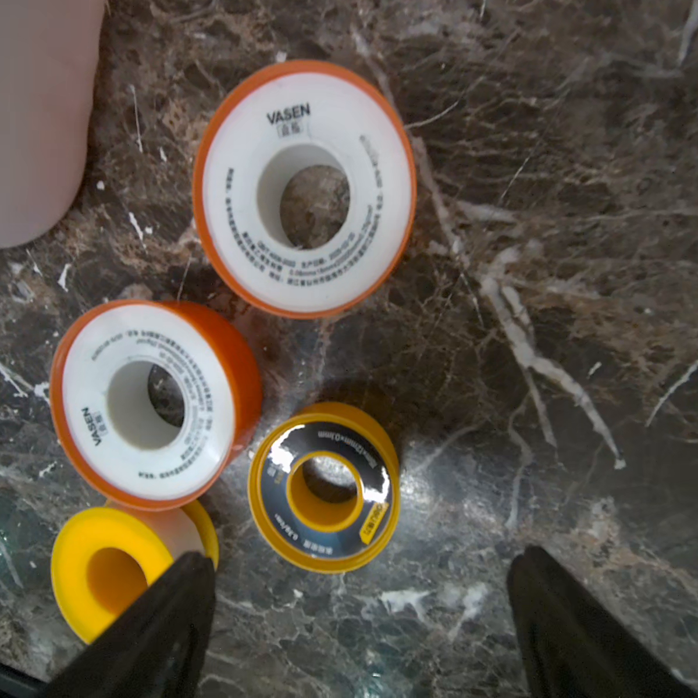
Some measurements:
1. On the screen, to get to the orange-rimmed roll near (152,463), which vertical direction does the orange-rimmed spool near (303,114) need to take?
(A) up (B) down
B
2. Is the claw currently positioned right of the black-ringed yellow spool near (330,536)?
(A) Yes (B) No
A
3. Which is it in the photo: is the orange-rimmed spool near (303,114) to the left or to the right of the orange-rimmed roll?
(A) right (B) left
A
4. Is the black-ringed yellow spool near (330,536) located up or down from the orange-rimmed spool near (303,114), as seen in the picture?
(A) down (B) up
A
